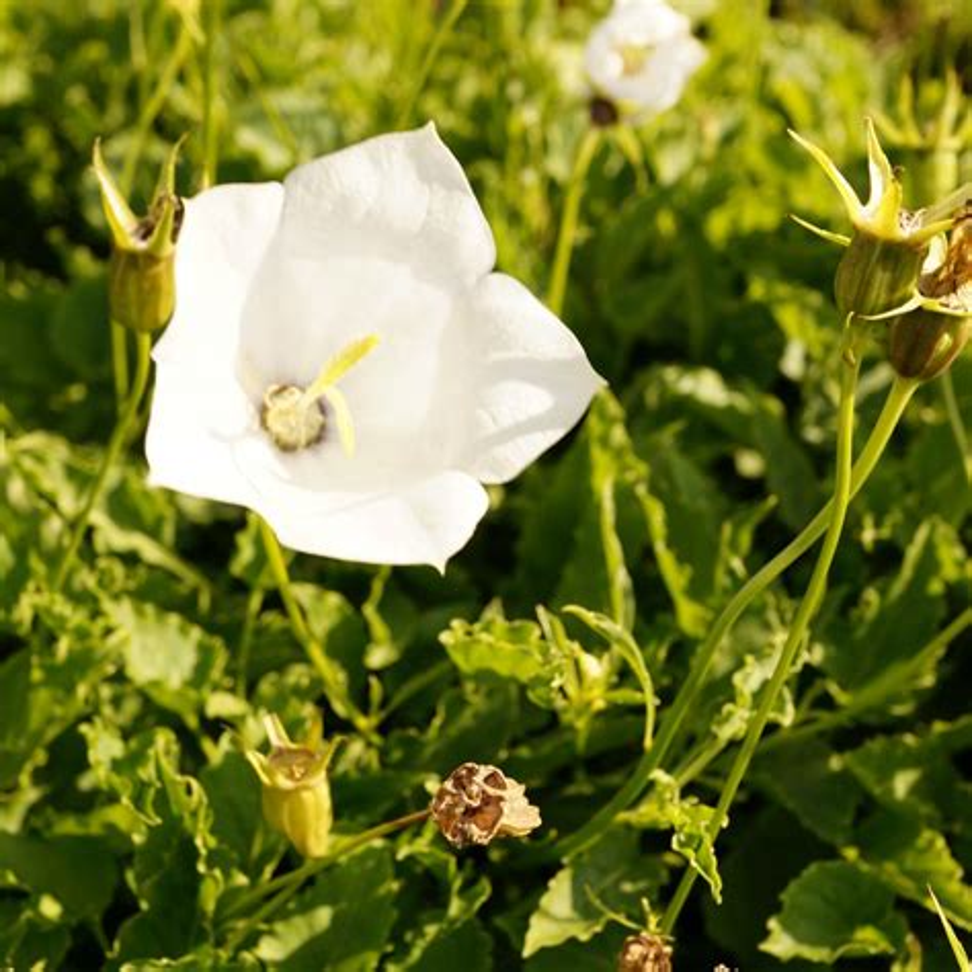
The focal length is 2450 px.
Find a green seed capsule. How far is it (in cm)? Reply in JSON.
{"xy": [142, 251], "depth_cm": 23.1}
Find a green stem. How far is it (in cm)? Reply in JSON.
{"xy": [794, 628], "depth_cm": 22.2}
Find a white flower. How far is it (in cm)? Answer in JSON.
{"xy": [355, 355], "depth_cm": 24.0}
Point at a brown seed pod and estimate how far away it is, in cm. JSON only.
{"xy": [482, 806], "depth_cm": 21.5}
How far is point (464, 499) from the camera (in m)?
0.234
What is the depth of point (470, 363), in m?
0.250
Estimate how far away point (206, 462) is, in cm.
22.6
